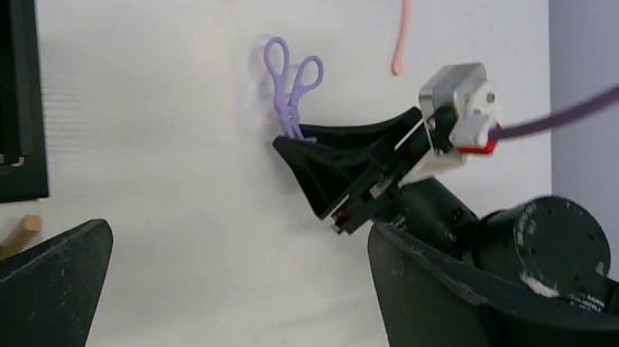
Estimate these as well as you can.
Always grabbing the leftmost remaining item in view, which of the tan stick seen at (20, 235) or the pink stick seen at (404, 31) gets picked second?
the pink stick
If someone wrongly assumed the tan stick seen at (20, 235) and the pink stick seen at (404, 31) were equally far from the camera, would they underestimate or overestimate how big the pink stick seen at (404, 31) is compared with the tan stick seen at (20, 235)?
underestimate
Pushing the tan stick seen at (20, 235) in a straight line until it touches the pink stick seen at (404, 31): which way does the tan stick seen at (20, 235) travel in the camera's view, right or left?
right
